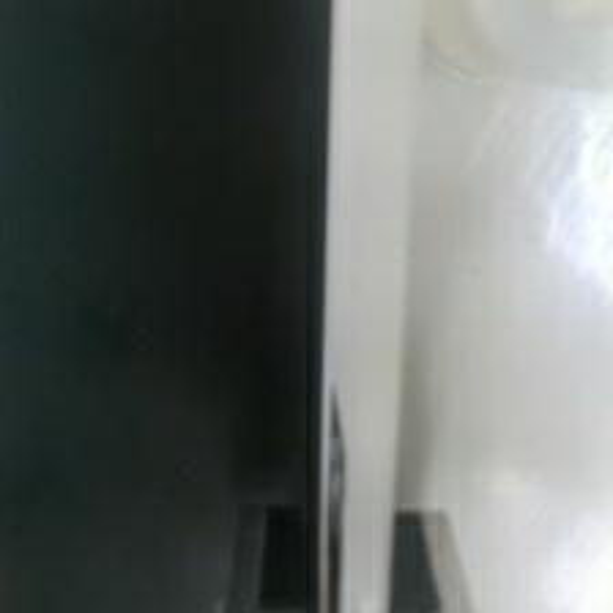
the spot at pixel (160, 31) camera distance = 8 centimetres
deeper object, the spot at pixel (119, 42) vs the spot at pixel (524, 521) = The spot at pixel (524, 521)
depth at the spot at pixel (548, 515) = 12 centimetres
